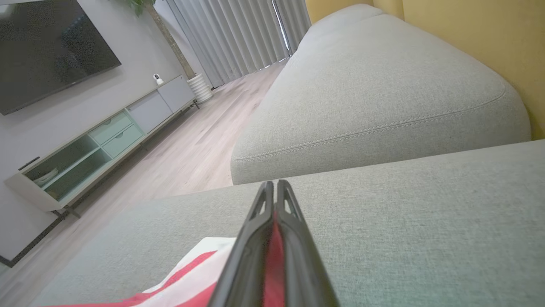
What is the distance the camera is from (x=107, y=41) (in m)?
2.261

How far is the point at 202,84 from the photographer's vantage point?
315.8 centimetres

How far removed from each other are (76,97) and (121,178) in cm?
91.1

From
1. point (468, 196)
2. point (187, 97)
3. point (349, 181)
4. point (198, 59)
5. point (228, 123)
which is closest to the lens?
point (468, 196)

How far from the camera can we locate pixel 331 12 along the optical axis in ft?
6.681

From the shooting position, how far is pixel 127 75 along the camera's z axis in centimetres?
242.3

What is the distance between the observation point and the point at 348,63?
54.7 cm

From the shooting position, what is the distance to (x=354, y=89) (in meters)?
0.426

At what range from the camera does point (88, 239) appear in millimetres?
1252

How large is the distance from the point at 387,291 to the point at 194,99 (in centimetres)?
325.0

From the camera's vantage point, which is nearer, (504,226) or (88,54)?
(504,226)

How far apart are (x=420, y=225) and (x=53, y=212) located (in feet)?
8.228

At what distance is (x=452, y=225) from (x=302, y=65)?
2.509ft

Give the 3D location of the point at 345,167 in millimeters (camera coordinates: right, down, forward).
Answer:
(130, -5, 377)

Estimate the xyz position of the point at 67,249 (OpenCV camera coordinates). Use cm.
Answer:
(-130.6, 50.0, 128.0)

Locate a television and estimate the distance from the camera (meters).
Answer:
(47, 47), 1.729 meters

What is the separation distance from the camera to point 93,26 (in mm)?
2106

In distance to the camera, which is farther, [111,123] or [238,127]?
[111,123]
